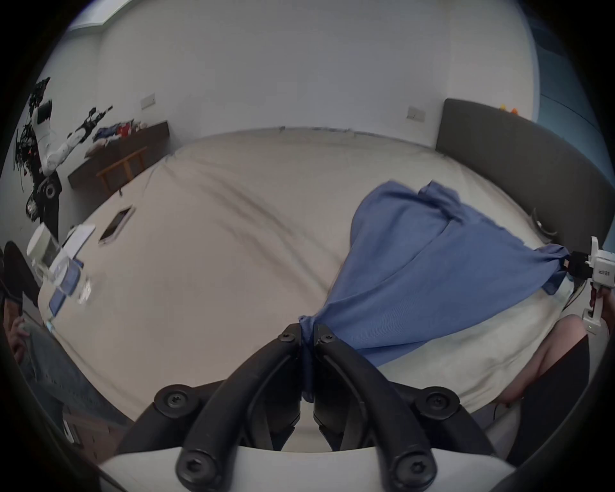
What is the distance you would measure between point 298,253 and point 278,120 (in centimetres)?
127.0

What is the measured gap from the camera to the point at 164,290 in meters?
0.189

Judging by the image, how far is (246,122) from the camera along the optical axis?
1085 millimetres

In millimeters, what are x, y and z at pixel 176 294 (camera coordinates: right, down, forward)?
(-167, 60, 187)

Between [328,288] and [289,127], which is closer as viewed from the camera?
[328,288]

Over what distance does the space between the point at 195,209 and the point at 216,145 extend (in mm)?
690

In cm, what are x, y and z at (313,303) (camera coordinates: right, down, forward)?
(0.6, 6.1, 19.1)

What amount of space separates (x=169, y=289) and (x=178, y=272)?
2.9cm

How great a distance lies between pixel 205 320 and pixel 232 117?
1.421 metres

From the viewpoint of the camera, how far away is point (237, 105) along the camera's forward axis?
38.72 inches

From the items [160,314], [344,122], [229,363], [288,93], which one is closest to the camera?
[229,363]

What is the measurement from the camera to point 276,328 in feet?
0.557

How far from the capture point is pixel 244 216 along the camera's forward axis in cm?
30.2

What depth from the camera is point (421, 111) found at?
995 mm

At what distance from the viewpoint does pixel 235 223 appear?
288 millimetres

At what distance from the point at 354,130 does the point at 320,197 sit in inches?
45.38

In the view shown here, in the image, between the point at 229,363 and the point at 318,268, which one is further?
the point at 318,268

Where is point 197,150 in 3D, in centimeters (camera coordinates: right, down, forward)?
(-57.4, -50.6, 75.3)

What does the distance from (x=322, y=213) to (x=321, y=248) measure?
8.6 cm

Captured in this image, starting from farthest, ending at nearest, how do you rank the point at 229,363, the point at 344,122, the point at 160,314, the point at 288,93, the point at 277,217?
the point at 344,122
the point at 288,93
the point at 277,217
the point at 160,314
the point at 229,363

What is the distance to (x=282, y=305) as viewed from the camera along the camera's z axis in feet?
0.619

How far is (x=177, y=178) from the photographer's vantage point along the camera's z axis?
0.466 meters

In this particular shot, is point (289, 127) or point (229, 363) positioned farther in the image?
point (289, 127)
